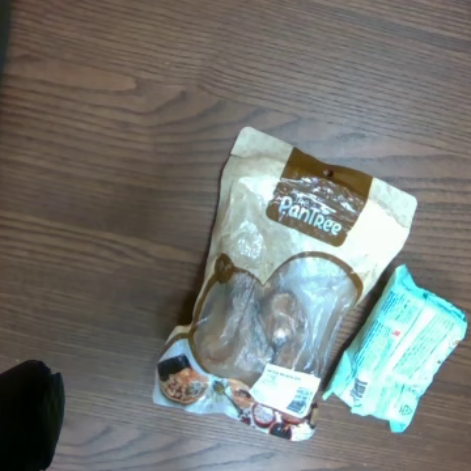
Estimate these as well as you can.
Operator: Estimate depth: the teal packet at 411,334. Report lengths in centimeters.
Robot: 33.8 centimeters
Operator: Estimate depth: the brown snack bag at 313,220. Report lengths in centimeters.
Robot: 33.7 centimeters
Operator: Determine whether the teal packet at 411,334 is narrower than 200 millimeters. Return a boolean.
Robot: true
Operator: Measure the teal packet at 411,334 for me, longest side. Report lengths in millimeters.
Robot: 116 millimeters
